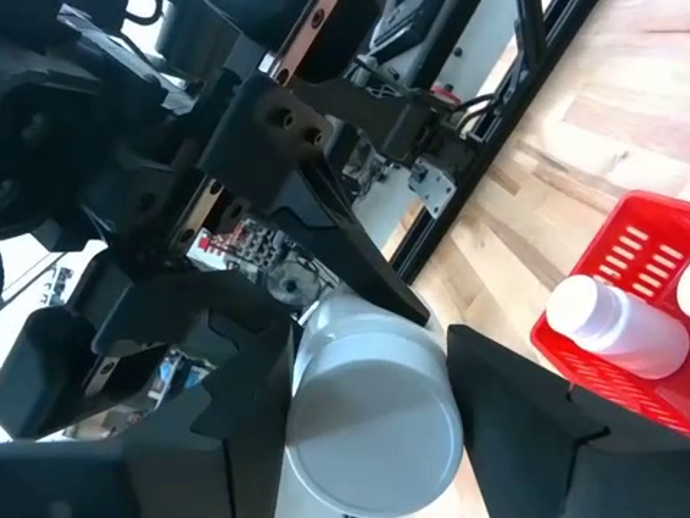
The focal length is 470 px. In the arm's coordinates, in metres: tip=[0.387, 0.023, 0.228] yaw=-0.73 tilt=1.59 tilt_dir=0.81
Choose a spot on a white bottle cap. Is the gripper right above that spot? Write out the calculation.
White bottle cap: at (581, 310)
Spot straight below the gripper: (372, 344)
Gap right in the picture ≈ 0.014 m
Gap up in the picture ≈ 0.147 m
Picture right, in the arm's axes = (cos(yaw), sin(yaw)) = (cos(-0.73), sin(-0.73)) = (0.745, -0.667)
Picture up, in the arm's axes = (-sin(yaw), cos(yaw)) = (0.667, 0.745)
Move = gap right × picture right + gap up × picture up = 0.014 × (0.745, -0.667) + 0.147 × (0.667, 0.745) = (0.108, 0.100) m
Target = tip + move = (0.387, 0.023) + (0.108, 0.100) = (0.495, 0.123) m
Length of the move = √(0.108² + 0.100²) = 0.147 m
Lined up (within 0.02 m)? 0.147 ≥ 0.02, so no
